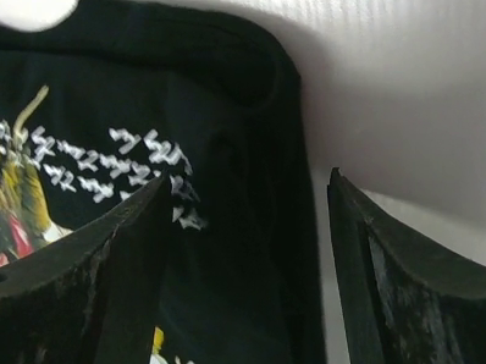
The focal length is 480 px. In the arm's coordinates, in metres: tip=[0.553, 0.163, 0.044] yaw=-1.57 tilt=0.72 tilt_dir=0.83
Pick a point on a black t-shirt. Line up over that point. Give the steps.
Black t-shirt: pixel (120, 96)
Where the gripper would land: (249, 185)
Error right in the image ≈ -0.045 m
Error up in the image ≈ 0.024 m
Image right, in the arm's axes = (cos(yaw), sin(yaw)) = (cos(-1.57), sin(-1.57)) = (0.001, -1.000)
Image up, in the arm's axes = (-sin(yaw), cos(yaw)) = (1.000, 0.001)
Move = error right · image right + error up · image up = -0.045 · (0.001, -1.000) + 0.024 · (1.000, 0.001) = (0.024, 0.045) m
Target = tip + move = (0.553, 0.163) + (0.024, 0.045) = (0.577, 0.208) m
Length of the move = √(0.024² + 0.045²) = 0.051 m
Lined up before moving (within 0.02 m)? 0.051 ≥ 0.02, so no
